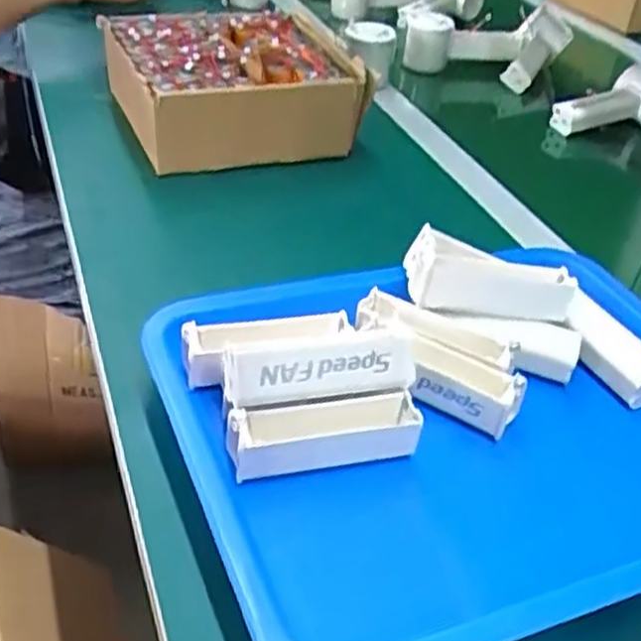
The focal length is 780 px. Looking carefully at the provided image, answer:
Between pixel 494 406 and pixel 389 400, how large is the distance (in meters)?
0.062

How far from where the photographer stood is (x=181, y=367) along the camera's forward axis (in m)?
0.457

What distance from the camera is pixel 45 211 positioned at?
1.025m

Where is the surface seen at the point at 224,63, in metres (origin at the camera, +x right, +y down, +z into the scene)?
(-0.087, -0.235, 0.716)

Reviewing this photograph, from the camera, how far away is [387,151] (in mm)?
779

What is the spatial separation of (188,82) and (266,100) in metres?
0.070

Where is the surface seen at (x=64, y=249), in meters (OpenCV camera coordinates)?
(-0.326, -0.090, 0.988)

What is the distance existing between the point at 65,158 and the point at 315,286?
0.437 metres

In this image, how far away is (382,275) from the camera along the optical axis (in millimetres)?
532

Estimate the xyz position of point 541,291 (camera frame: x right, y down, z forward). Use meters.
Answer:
(0.145, -0.019, 0.512)

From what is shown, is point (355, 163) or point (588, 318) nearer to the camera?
point (588, 318)

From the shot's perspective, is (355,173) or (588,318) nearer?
(588,318)

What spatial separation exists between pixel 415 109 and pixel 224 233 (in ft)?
1.283

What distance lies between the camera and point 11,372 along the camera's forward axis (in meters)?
1.241

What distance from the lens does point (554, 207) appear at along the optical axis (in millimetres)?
1218

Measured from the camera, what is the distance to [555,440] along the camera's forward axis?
0.468 m

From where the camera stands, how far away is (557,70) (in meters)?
1.167

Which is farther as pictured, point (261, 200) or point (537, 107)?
point (537, 107)

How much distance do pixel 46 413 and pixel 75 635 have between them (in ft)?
1.889

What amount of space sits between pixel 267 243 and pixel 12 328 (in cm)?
53.5

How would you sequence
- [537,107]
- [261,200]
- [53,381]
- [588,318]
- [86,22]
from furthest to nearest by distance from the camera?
[53,381] > [537,107] > [86,22] > [261,200] > [588,318]

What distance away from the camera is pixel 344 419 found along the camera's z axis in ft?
1.398

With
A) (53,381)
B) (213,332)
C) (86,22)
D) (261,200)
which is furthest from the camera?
(53,381)
